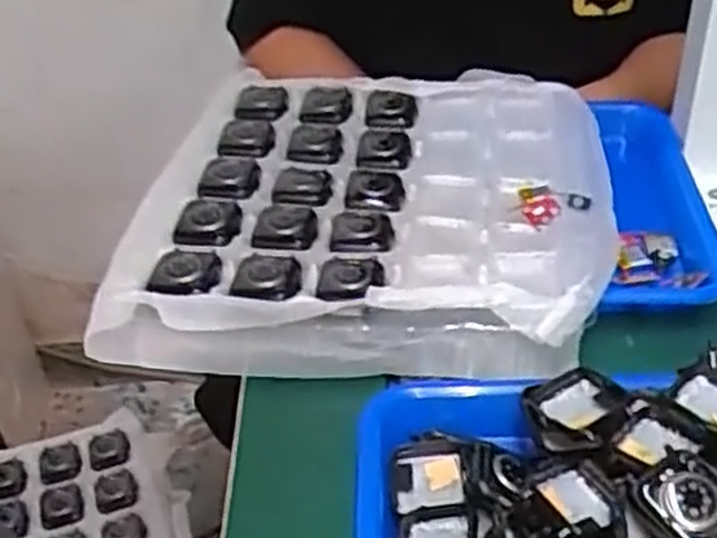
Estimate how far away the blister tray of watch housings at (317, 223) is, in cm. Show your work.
Opposite edges: (119, 240), (619, 246)
Physical size ≈ 33.0 cm
Size in pixels = sqrt((619 - 119)^2 + (246 - 240)^2) = 500 px
Focal length ≈ 900 px
Distance from the camera = focal length * physical size / size in pixels = 900 * 33.0 / 500 = 59.4 cm
